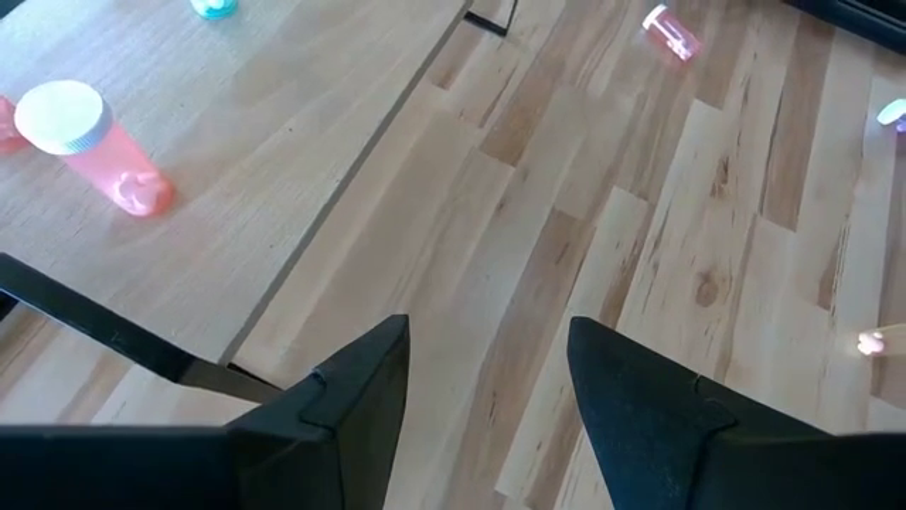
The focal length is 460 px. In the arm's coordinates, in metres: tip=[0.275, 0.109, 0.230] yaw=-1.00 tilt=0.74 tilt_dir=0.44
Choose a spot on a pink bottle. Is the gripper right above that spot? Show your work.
Pink bottle: pixel (64, 115)
Where the gripper would land: (431, 409)
Offset right in the picture ≈ -0.141 m
Offset up in the picture ≈ 0.080 m
Picture right, in the arm's axes = (cos(yaw), sin(yaw)) = (cos(-1.00), sin(-1.00)) = (0.540, -0.841)
Picture up, in the arm's axes = (-sin(yaw), cos(yaw)) = (0.841, 0.540)
Move = offset right * picture right + offset up * picture up = -0.141 * (0.540, -0.841) + 0.080 * (0.841, 0.540) = (-0.009, 0.162) m
New position = tip + move = (0.275, 0.109) + (-0.009, 0.162) = (0.266, 0.271) m
Length of the move = sqrt((-0.009)^2 + 0.162^2) = 0.162 m
Lined up (within 0.02 m)? 0.162 >= 0.02, so no
